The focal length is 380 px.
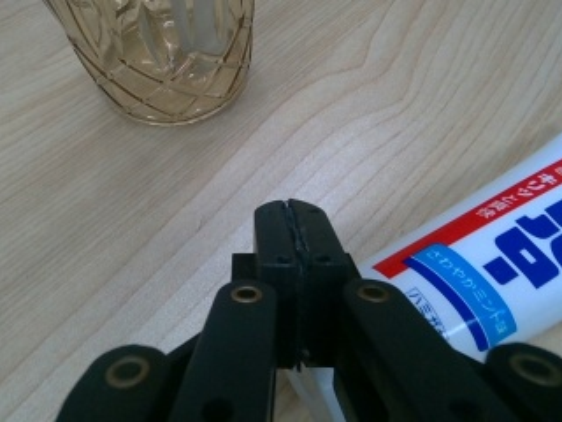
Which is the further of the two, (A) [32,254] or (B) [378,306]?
(A) [32,254]

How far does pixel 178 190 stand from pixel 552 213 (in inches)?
5.28

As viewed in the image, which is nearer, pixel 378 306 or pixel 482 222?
pixel 378 306

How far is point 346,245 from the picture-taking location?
147 millimetres

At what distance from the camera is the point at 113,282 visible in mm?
135

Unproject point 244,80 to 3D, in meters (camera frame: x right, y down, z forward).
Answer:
(-0.017, -0.059, 0.171)

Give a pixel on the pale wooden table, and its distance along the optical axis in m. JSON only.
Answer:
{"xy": [32, 229], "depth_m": 0.139}

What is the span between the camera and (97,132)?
6.17 inches

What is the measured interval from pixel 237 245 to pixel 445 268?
0.07 metres

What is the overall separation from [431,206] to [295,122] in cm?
6.5

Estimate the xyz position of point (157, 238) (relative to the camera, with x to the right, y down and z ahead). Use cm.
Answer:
(-4.7, 1.0, 14.2)

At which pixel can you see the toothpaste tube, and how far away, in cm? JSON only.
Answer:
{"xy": [525, 252], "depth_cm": 13.2}

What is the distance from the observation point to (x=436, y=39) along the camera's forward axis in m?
0.19

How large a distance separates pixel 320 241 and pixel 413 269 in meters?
0.06

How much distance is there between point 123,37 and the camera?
12.1cm

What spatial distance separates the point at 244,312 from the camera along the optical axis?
0.07 metres

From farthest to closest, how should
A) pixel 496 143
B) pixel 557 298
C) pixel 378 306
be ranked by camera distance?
pixel 496 143 → pixel 557 298 → pixel 378 306

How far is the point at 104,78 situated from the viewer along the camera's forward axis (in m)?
0.14

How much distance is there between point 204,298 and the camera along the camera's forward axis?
0.444 ft
